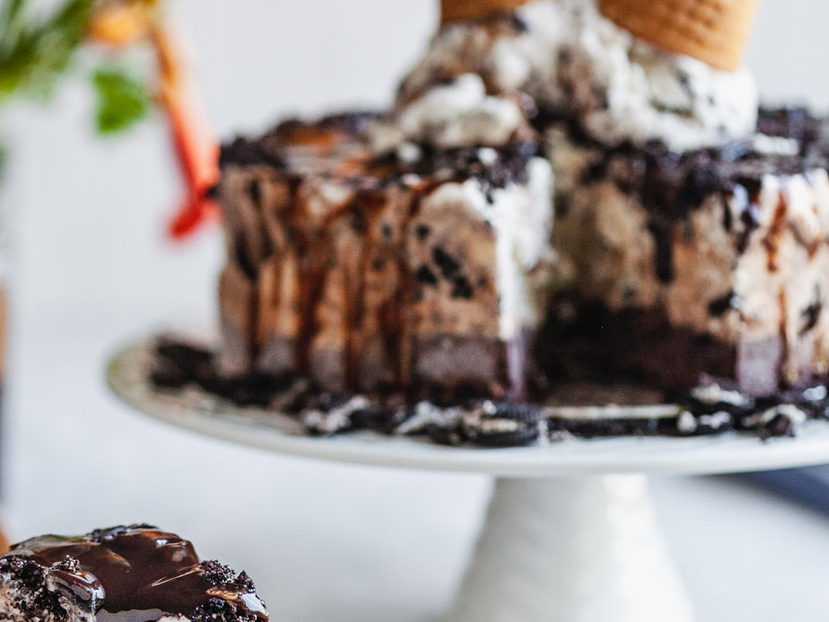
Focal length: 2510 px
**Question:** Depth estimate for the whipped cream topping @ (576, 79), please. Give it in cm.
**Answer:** 85.6 cm

